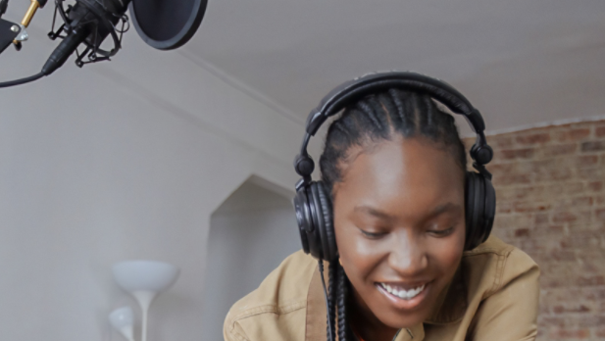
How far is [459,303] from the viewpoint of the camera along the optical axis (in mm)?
1298

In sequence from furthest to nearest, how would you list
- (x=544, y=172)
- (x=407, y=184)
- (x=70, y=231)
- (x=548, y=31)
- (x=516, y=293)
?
1. (x=544, y=172)
2. (x=548, y=31)
3. (x=70, y=231)
4. (x=516, y=293)
5. (x=407, y=184)

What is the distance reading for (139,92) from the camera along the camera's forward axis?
11.3ft

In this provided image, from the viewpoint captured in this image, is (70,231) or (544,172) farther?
(544,172)

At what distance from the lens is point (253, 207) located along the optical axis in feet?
16.3

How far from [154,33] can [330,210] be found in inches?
30.9

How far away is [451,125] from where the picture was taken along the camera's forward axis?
1172 mm

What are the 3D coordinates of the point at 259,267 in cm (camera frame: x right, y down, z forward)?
(-28, 62, 490)

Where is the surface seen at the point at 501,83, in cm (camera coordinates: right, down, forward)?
(107, -46, 406)

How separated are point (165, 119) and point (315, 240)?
2.52m

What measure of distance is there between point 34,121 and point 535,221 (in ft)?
9.71

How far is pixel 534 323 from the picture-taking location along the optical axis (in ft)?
4.15

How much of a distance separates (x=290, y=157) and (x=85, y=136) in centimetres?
158

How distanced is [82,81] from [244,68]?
0.96m

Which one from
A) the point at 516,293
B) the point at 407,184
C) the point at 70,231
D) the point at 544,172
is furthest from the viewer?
the point at 544,172

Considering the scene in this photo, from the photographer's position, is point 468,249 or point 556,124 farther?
point 556,124

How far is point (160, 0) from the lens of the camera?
68.5 inches

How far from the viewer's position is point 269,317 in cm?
136

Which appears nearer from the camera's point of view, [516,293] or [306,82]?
[516,293]

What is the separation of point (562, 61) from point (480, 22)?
0.64 meters

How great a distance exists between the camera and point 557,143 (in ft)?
14.9

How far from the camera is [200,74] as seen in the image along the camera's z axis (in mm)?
3807

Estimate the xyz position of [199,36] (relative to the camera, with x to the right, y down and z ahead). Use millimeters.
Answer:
(-475, -618, 3541)
